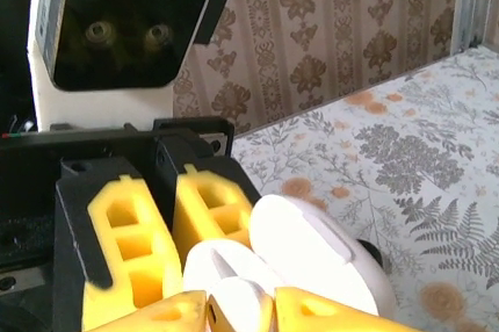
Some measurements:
end effector tip to the earbud distance: 0.007 meters
